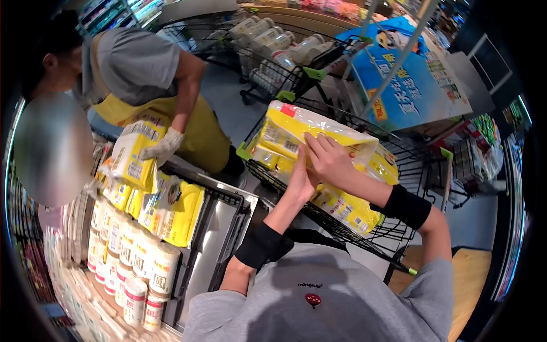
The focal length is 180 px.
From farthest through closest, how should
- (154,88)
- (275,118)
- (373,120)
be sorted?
(373,120) → (154,88) → (275,118)

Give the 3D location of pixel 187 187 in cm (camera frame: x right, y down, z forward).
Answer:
(-29.9, 5.9, 59.6)

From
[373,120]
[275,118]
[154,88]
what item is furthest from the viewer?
[373,120]

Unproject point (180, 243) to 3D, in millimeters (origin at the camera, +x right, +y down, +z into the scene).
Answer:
(-333, 268, 562)

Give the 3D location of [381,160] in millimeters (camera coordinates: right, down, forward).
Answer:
(536, -56, 711)

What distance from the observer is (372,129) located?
1125mm

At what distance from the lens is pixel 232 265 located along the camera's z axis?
0.335 meters

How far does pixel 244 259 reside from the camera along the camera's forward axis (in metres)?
0.339

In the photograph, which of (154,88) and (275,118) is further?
(154,88)

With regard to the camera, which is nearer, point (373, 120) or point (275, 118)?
point (275, 118)

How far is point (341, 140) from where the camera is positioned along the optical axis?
0.338 m

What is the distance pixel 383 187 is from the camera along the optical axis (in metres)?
0.275

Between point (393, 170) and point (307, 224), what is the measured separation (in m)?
0.838

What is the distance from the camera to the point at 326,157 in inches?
11.49

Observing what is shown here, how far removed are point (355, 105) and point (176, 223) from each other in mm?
1352

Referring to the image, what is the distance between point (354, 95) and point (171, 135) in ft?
4.150

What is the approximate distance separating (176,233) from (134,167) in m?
0.327

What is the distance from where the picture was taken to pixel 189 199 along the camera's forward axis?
59.5 centimetres

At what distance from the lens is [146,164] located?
0.381 meters

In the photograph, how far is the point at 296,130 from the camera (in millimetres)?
349

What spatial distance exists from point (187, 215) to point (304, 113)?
533 millimetres

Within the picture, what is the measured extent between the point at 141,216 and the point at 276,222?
1.926 feet
